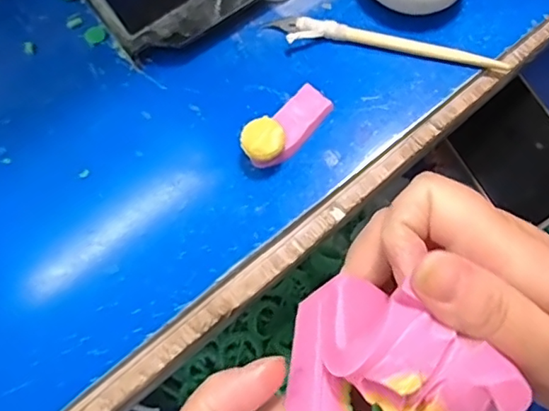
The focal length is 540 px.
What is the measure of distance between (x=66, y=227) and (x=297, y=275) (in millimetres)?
141

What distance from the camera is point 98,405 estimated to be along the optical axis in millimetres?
232

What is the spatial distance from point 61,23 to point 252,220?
0.467 feet

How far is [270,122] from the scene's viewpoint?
0.232 meters

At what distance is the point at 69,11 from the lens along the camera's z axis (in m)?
0.282

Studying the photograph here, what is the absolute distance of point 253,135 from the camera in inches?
9.04

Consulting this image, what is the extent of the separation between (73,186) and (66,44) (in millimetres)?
75

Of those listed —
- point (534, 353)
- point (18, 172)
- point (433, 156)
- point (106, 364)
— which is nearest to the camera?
point (534, 353)

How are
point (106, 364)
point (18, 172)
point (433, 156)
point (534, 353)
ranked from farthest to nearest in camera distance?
point (433, 156) → point (18, 172) → point (106, 364) → point (534, 353)

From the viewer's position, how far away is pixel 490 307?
6.08 inches

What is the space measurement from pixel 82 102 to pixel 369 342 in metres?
0.181

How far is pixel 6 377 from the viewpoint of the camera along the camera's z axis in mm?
236

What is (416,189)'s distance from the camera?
7.04 inches

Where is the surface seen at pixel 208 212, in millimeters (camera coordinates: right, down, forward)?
(-27, 2, 243)

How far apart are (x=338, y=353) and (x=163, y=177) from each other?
12.2 centimetres

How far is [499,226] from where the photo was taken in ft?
0.557

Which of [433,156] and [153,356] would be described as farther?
[433,156]

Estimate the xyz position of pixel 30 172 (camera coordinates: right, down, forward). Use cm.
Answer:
(-10.4, -1.6, 25.9)

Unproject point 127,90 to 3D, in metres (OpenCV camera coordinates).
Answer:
(-0.067, -0.055, 0.265)

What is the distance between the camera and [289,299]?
339 mm

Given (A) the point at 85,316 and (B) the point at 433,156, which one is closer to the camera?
(A) the point at 85,316

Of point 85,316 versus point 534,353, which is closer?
point 534,353
